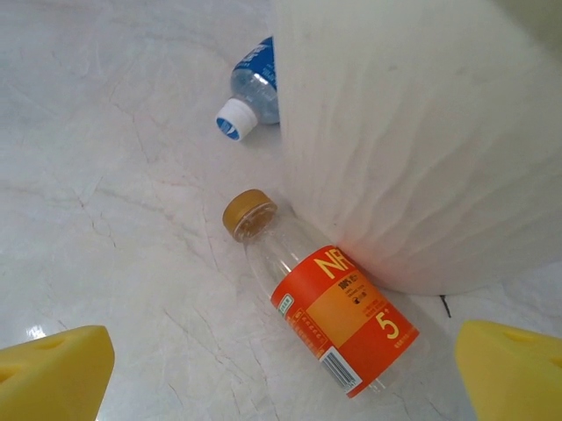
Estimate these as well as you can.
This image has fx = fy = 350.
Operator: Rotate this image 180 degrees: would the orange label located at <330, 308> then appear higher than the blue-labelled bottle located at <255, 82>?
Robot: yes
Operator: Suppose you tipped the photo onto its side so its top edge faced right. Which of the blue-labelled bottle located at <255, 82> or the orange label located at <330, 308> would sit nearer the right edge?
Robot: the blue-labelled bottle
